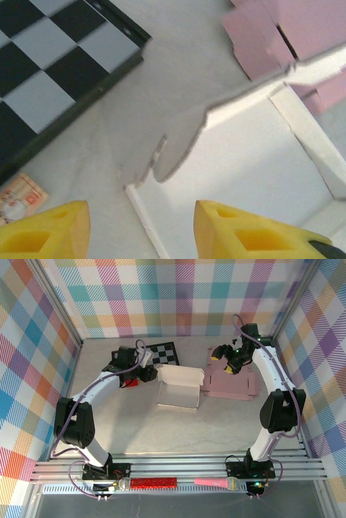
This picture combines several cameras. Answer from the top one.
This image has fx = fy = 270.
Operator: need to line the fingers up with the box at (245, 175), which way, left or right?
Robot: Right
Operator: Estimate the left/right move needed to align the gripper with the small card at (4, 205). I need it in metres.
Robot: Left: 0.105 metres
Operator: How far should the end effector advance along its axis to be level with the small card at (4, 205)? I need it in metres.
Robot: Around 0.085 metres
